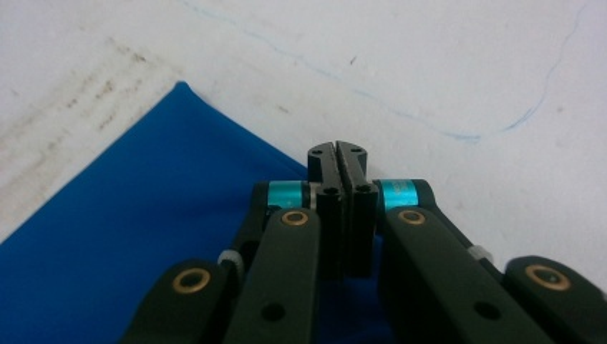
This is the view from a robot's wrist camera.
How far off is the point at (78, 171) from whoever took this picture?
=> The picture puts the point at (78, 171) at a depth of 12.7 centimeters.
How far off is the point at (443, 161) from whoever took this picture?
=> The picture puts the point at (443, 161) at a depth of 12.0 centimeters.
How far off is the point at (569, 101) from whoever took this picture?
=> The picture puts the point at (569, 101) at a depth of 12.7 centimeters.
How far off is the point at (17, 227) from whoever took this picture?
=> The picture puts the point at (17, 227) at a depth of 11.9 centimeters.
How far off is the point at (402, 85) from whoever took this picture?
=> The picture puts the point at (402, 85) at a depth of 13.4 centimeters.
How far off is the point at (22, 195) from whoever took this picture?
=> The picture puts the point at (22, 195) at a depth of 12.4 centimeters.
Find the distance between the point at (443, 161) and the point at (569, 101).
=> distance from the point at (443, 161) to the point at (569, 101) is roughly 6.1 centimeters
